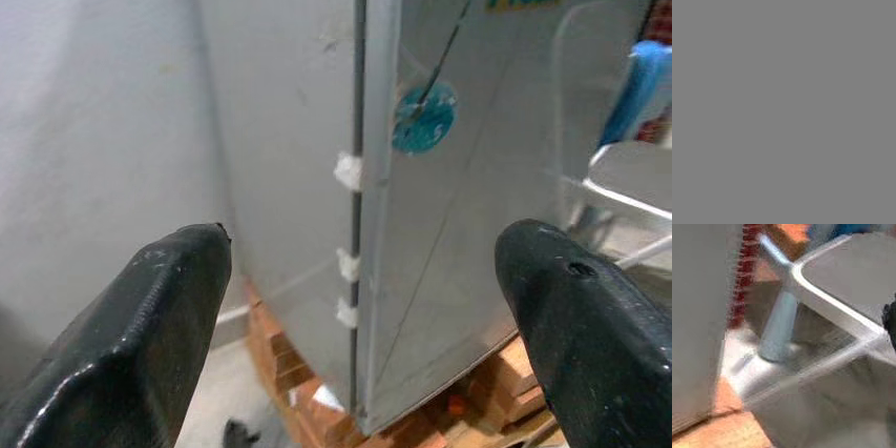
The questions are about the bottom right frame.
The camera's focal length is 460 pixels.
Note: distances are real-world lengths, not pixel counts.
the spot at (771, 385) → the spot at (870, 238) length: 17.7 inches
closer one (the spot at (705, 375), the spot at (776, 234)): the spot at (705, 375)
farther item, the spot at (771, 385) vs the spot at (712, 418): the spot at (771, 385)
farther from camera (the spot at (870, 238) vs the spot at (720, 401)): the spot at (870, 238)
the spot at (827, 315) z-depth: 34.8 inches
